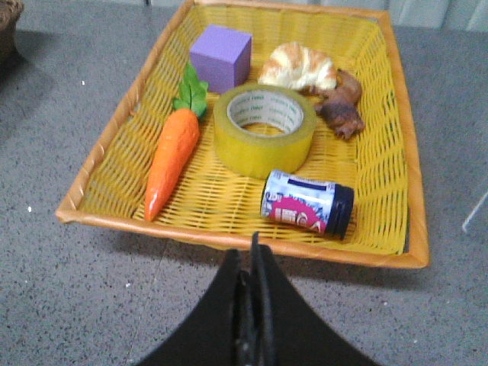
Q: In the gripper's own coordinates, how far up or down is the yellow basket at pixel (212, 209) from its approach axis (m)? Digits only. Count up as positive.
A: -0.094
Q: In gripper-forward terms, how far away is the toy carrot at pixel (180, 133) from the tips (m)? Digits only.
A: 0.290
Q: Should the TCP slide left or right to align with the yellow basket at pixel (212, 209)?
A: left
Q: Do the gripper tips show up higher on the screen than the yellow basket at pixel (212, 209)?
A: no
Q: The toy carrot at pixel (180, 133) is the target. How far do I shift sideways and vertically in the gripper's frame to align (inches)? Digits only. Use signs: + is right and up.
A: (-2.8, -1.1)
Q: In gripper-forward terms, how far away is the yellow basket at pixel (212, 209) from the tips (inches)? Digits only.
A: 9.5
